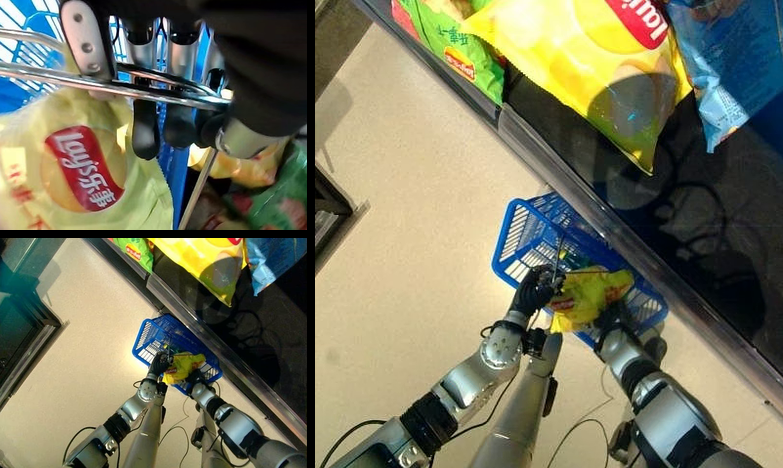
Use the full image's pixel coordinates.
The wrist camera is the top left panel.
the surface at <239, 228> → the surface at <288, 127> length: 0.44 metres.
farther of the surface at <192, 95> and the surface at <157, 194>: The surface at <157, 194>.
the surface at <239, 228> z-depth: 0.42 metres.
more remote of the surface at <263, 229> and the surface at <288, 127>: The surface at <263, 229>.
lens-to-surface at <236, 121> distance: 0.09 metres.
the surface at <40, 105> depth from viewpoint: 0.12 metres.
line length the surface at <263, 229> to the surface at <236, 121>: 0.42 metres.
